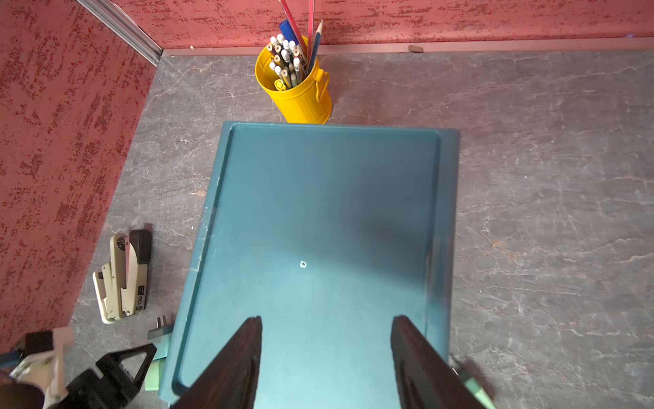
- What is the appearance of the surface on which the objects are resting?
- The objects rest on a grey surface with a marbled, veined pattern.
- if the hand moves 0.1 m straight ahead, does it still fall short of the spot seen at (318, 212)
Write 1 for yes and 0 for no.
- 0
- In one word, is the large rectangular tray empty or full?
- Empty
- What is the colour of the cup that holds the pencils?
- Yellow
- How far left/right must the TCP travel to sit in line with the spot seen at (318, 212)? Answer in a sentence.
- For the fingers to line up with the spot seen at (318, 212), the hand should shift 0.005 m left.
